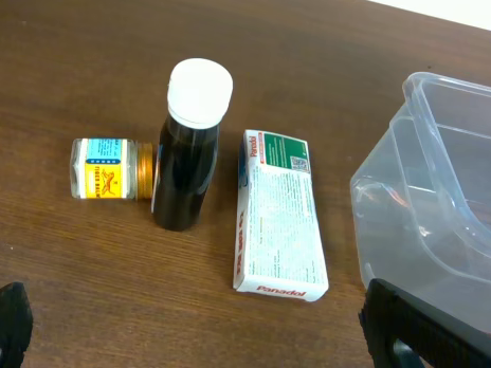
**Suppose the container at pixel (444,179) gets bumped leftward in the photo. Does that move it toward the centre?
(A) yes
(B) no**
A

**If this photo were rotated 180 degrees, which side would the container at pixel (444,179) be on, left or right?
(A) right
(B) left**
B

